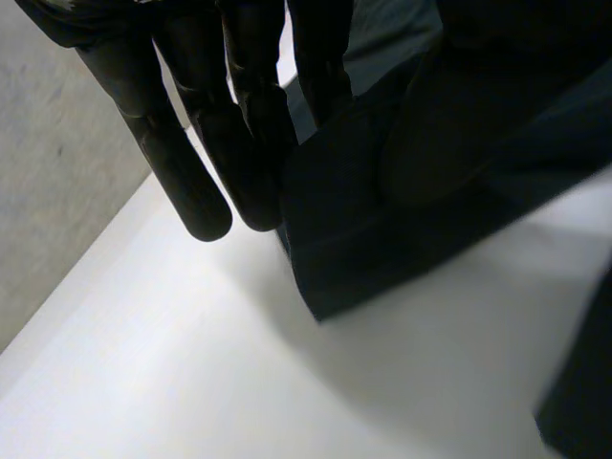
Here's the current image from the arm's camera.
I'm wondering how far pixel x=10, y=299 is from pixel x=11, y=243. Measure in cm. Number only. 7.3
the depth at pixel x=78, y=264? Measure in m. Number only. 0.487
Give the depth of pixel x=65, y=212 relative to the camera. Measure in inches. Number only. 19.0
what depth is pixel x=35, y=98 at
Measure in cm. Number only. 44.5
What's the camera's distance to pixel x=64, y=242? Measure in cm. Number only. 48.8
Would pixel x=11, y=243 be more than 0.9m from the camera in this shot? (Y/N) N
